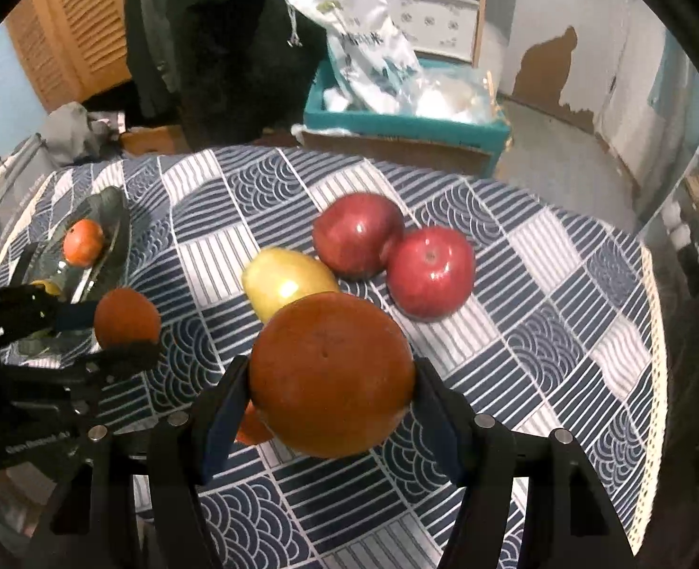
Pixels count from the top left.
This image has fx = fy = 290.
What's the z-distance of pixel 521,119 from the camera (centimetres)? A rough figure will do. Depth: 108 centimetres.
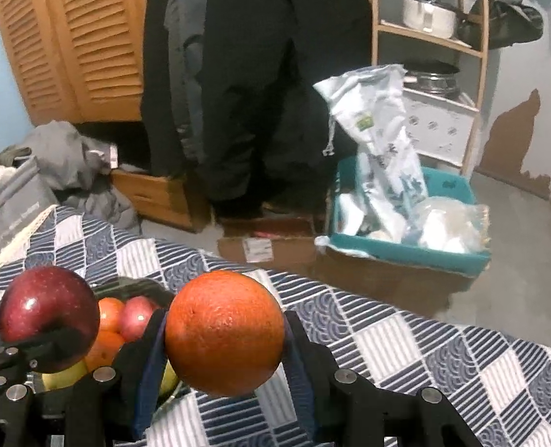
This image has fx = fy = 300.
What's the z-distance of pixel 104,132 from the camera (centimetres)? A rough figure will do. Depth: 96 centimetres.
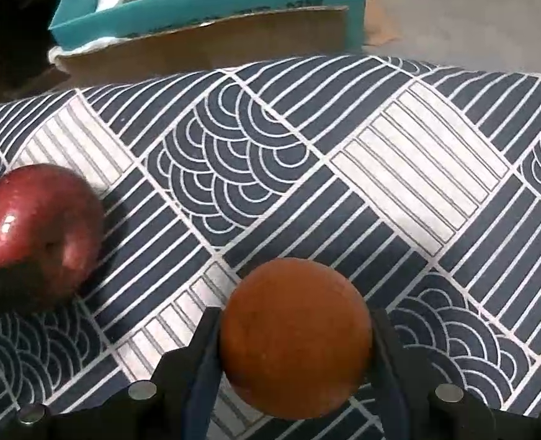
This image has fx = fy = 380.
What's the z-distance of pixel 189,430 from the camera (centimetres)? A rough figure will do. Depth: 7 centimetres.
